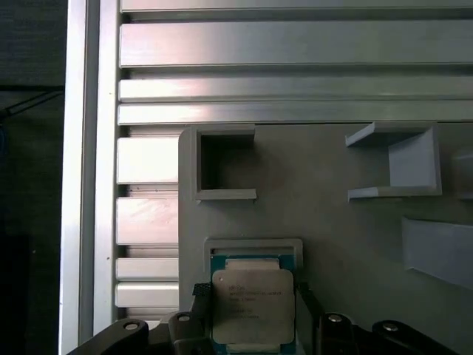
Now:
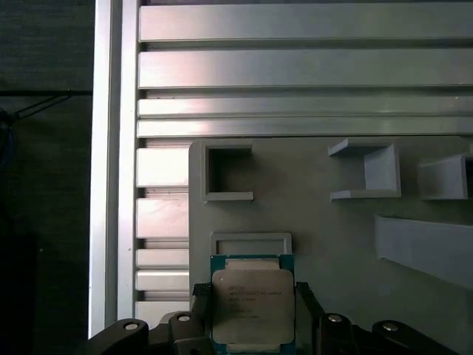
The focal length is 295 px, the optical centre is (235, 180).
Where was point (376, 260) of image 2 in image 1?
[404, 272]
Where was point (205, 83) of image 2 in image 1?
[199, 60]
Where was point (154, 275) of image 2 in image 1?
[137, 289]
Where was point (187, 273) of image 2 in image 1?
[176, 286]
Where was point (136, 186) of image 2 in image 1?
[116, 183]
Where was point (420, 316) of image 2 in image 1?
[458, 340]
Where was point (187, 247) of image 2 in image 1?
[176, 255]
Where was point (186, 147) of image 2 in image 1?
[176, 136]
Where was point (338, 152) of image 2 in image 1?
[360, 141]
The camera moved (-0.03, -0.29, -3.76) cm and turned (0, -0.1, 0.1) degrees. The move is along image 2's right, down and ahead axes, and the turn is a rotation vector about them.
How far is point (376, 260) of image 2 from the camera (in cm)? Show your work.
Match in image 1: (404, 272)
Lens distortion: small
Corrected for the turn = (404, 272) rotated by (0, 0.1, -0.1) degrees = (405, 272)
Disparity in x = 405 - 376 = 29 px
Pixels from centre = 405 - 235 = 170 px
Depth = (focal length · move right - pixels from centre · move ahead) / disparity = (295 · (-0.03) - 170 · (-3.76)) / 29 = (-8.85 - (-639.2)) / 29 = 630.35 / 29 = 21.7 cm
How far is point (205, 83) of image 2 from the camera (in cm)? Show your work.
Match in image 1: (199, 60)
Lens distortion: small
Corrected for the turn = (199, 60) rotated by (0, 0.1, -0.1) degrees = (199, 60)
Disparity in y = 60 - 83 = -23 px
Pixels from centre = 60 - 180 = -120 px
Depth = (focal length · move down - pixels from centre · move ahead) / disparity = (295 · (-0.29) - (-120) · (-3.76)) / (-23) = (-85.55 - 451.2) / (-23) = -536.75 / (-23) = 23.3 cm
